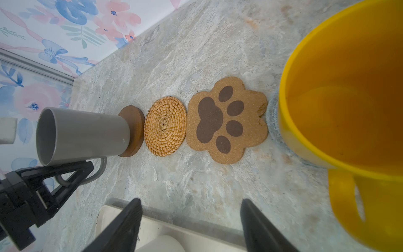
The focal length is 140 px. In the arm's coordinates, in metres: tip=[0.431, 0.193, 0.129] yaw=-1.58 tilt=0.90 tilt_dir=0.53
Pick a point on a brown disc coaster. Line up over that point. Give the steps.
Brown disc coaster: at (134, 130)
Where the gripper would land: (235, 186)
Gap right in the image ≈ -0.198 m
Gap up in the image ≈ 0.094 m
Image right, in the arm's axes = (cos(yaw), sin(yaw)) = (cos(-1.58), sin(-1.58)) = (-0.009, -1.000)
Image up, in the arm's axes = (-sin(yaw), cos(yaw)) = (1.000, -0.009)
Move = gap right * image right + gap up * image up = -0.198 * (-0.009, -1.000) + 0.094 * (1.000, -0.009) = (0.096, 0.197) m
Goal = tip + move = (0.431, 0.193) + (0.096, 0.197) = (0.527, 0.390) m
Distance to move = sqrt(0.096^2 + 0.197^2) = 0.219 m
Lined up already (within 0.02 m)? 0.219 >= 0.02, so no
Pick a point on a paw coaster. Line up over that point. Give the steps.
Paw coaster: at (227, 120)
Where the gripper would land: (235, 186)
Gap right in the image ≈ -0.002 m
Gap up in the image ≈ 0.084 m
Image right, in the arm's axes = (cos(yaw), sin(yaw)) = (cos(-1.58), sin(-1.58)) = (-0.009, -1.000)
Image up, in the arm's axes = (-sin(yaw), cos(yaw)) = (1.000, -0.009)
Move = gap right * image right + gap up * image up = -0.002 * (-0.009, -1.000) + 0.084 * (1.000, -0.009) = (0.084, 0.001) m
Goal = tip + move = (0.431, 0.193) + (0.084, 0.001) = (0.515, 0.194) m
Distance to move = sqrt(0.084^2 + 0.001^2) = 0.084 m
Lined up already (within 0.02 m)? 0.084 >= 0.02, so no
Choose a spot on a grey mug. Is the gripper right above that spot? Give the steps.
Grey mug: at (83, 132)
Where the gripper would land: (235, 186)
Gap right in the image ≈ -0.193 m
Gap up in the image ≈ 0.072 m
Image right, in the arm's axes = (cos(yaw), sin(yaw)) = (cos(-1.58), sin(-1.58)) = (-0.009, -1.000)
Image up, in the arm's axes = (-sin(yaw), cos(yaw)) = (1.000, -0.009)
Move = gap right * image right + gap up * image up = -0.193 * (-0.009, -1.000) + 0.072 * (1.000, -0.009) = (0.074, 0.192) m
Goal = tip + move = (0.431, 0.193) + (0.074, 0.192) = (0.505, 0.385) m
Distance to move = sqrt(0.074^2 + 0.192^2) = 0.206 m
Lined up (within 0.02 m)? 0.206 >= 0.02, so no
